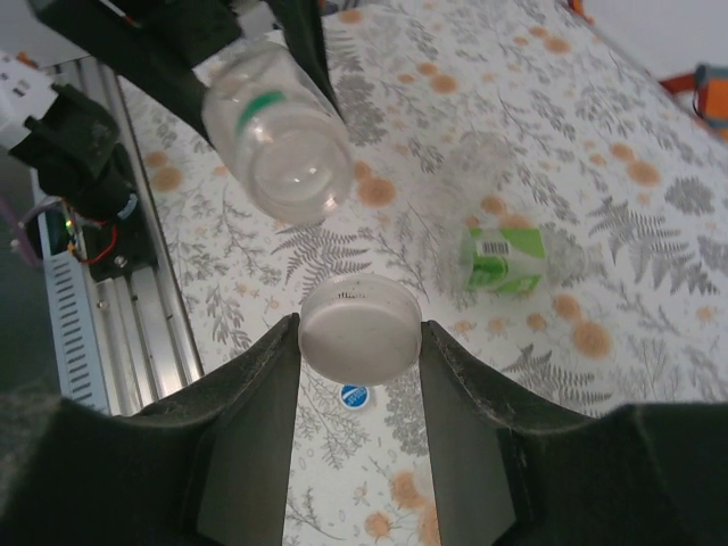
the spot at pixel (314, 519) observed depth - 15.0 inches
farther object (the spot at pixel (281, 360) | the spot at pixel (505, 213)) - the spot at pixel (505, 213)
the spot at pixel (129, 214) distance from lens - 20.8 inches
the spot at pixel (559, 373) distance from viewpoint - 17.4 inches
